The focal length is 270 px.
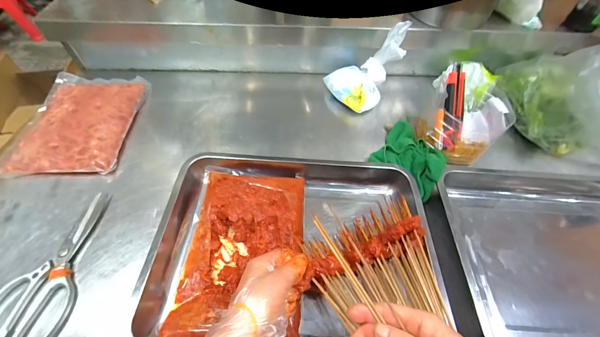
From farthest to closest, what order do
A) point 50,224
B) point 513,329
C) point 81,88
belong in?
point 81,88 → point 50,224 → point 513,329

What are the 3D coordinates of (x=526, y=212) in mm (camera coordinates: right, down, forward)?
(403, 77, 474)

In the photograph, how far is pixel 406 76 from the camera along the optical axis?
27.92 inches

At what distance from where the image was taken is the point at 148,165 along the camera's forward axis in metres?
0.51

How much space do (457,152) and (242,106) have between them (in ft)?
1.49

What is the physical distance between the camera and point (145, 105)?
0.59 metres

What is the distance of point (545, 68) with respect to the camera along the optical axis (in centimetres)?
56.6

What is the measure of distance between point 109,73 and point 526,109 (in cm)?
96.0

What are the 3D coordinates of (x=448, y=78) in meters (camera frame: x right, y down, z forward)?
(0.278, -0.169, 0.499)

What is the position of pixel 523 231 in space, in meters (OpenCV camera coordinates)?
(0.376, 0.106, 0.450)

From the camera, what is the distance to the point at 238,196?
434 millimetres

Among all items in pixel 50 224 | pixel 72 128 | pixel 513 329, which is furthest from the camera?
pixel 72 128

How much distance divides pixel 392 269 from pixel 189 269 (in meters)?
0.28

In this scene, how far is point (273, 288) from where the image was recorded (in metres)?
0.27

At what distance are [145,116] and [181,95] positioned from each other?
0.293ft

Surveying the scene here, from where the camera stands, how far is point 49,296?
1.175 feet

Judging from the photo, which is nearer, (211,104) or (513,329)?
(513,329)

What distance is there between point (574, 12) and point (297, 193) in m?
0.75

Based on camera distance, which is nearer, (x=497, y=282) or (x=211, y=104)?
(x=497, y=282)

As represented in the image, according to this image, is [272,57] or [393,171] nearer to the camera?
[393,171]

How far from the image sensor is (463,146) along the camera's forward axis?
0.53m

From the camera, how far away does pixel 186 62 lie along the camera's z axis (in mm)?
660

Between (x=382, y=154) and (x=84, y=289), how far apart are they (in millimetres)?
511
